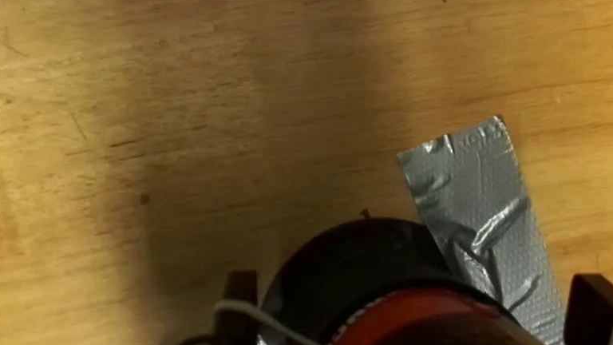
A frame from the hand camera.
The photo places the spot at (519, 222) at a depth of twenty-five centimetres.
The camera sees the spot at (260, 186) at a depth of twenty-four centimetres.
The spot at (260, 186) and the spot at (196, 301) sit about five centimetres from each other.
The actual distance between the spot at (290, 168) and the spot at (269, 13) is close to six centimetres.
Measured from the camera, the spot at (196, 301) is twenty-four centimetres away.
The camera is separated from the spot at (211, 132) by twenty-four centimetres.
The segment joining the spot at (519, 222) and the spot at (211, 132) has a length of thirteen centimetres.
